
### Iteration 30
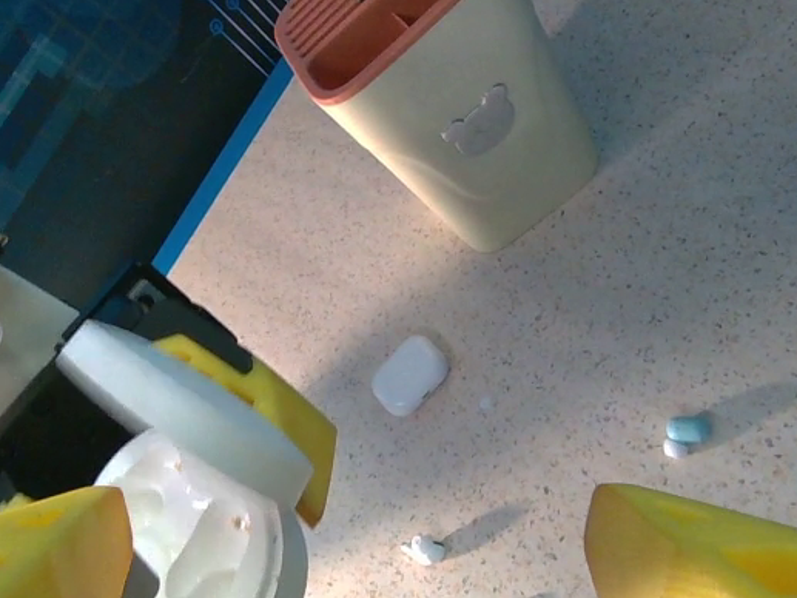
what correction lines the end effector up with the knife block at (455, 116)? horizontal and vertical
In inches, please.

right by 2.4 in / up by 0.3 in


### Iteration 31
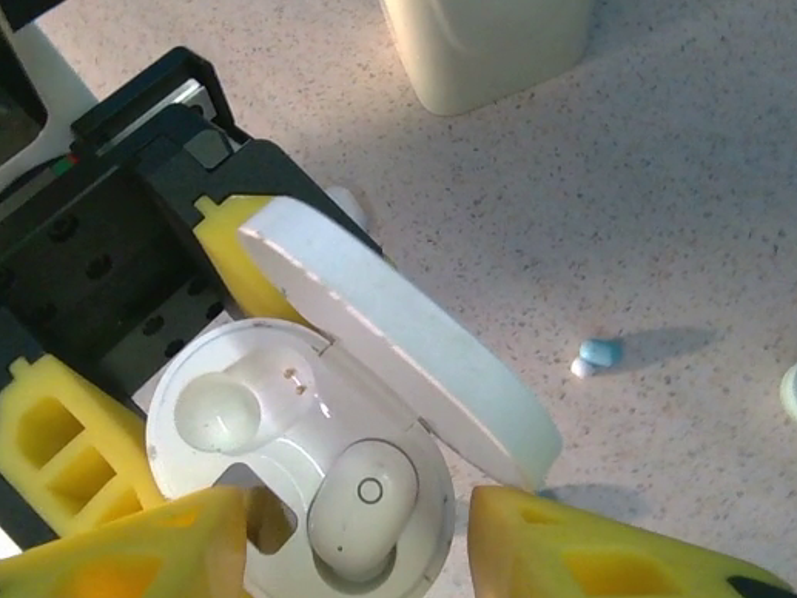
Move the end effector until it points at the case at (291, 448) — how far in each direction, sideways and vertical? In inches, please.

left by 0.4 in / up by 0.1 in

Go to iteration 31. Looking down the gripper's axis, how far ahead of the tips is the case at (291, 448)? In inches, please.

around 0.5 in


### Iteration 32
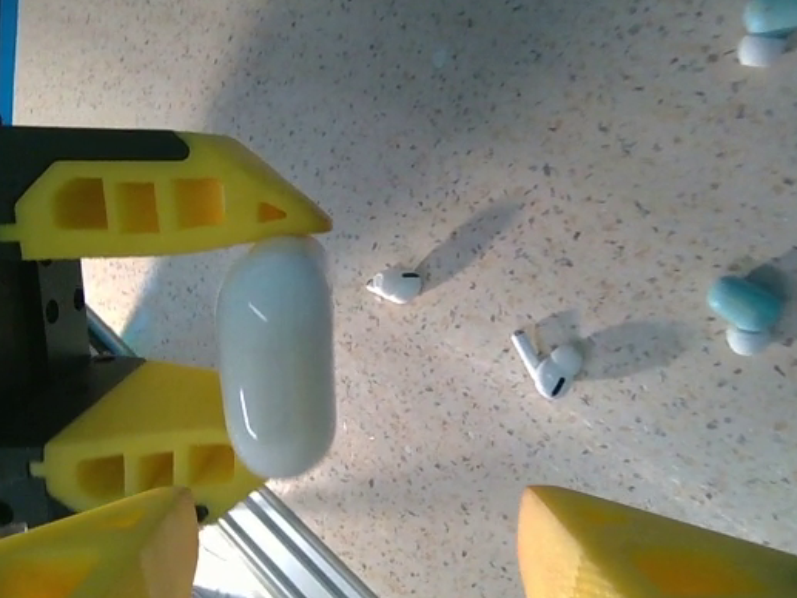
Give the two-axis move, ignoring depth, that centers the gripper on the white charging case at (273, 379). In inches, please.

left by 0.6 in / up by 0.4 in


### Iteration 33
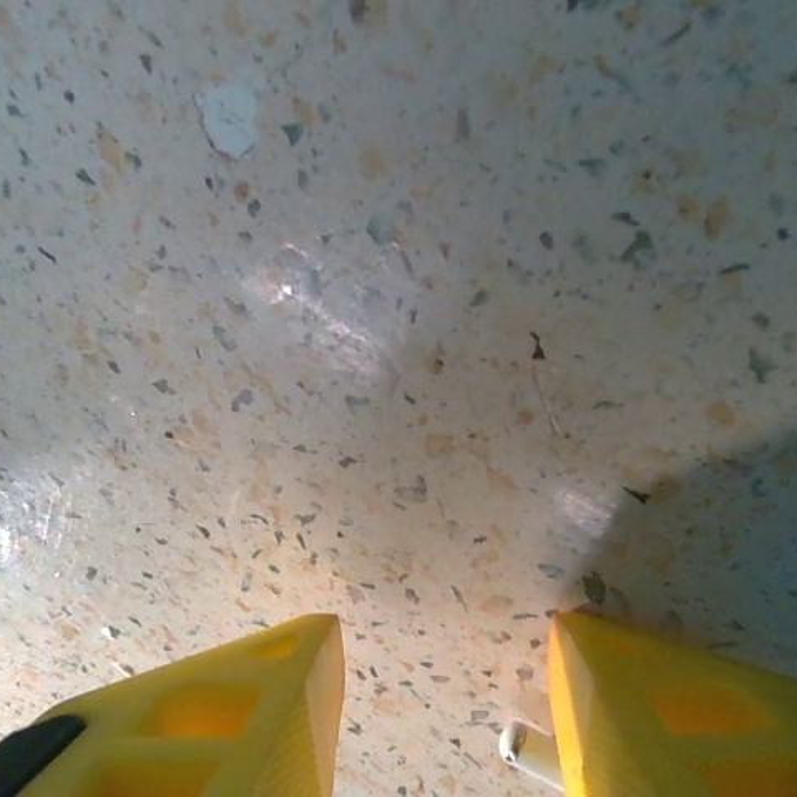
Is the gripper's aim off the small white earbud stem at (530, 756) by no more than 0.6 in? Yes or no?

no


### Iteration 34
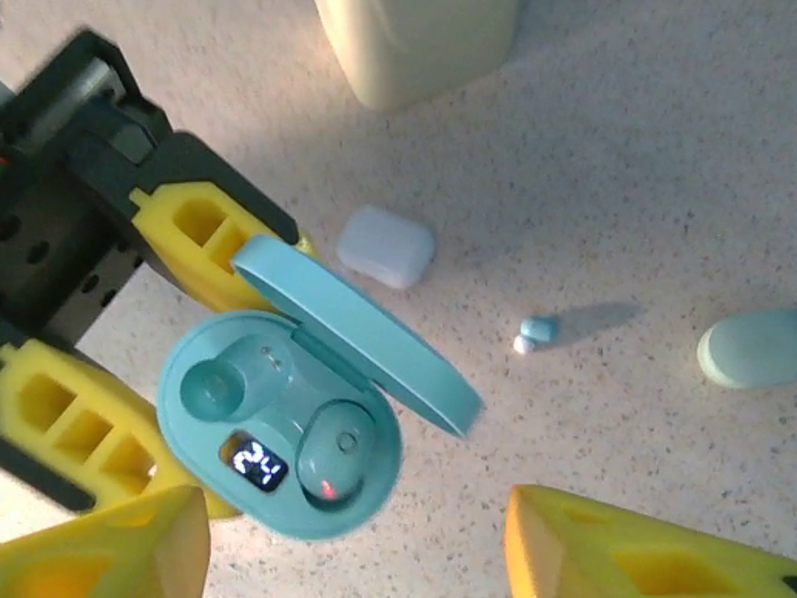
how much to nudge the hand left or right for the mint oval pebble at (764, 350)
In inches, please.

right by 8.7 in

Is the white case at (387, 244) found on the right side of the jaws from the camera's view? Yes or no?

yes

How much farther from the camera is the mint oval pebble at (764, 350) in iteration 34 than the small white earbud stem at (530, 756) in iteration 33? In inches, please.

8.4 in

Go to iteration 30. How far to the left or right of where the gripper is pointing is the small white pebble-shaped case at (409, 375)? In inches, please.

right by 1.7 in

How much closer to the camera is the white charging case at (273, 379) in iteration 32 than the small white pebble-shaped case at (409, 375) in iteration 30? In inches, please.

13.5 in

